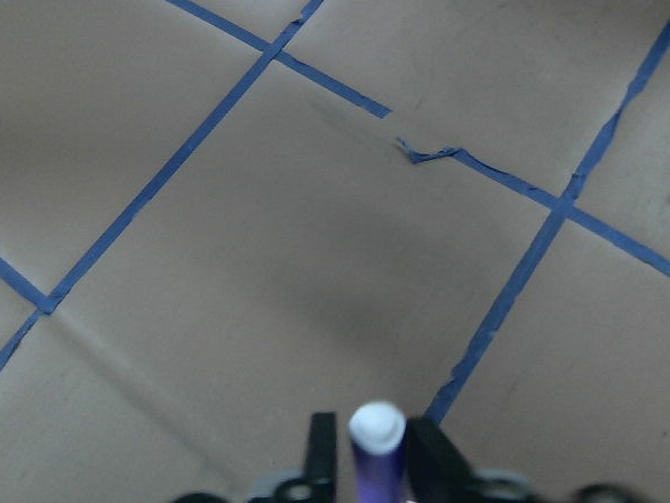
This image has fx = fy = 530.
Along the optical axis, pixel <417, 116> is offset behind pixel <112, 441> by 2.4 inches.
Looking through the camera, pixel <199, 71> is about 15.9 inches away.
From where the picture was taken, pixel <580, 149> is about 14.0 inches away.
